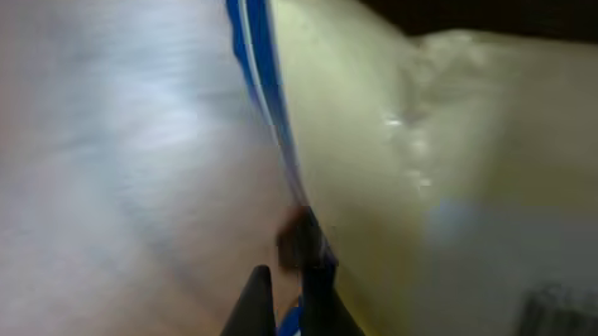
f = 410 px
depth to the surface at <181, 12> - 7.2cm
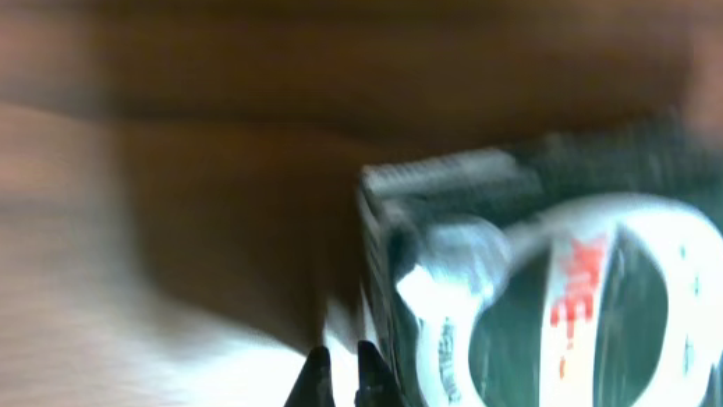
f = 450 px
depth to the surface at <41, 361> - 9.2cm
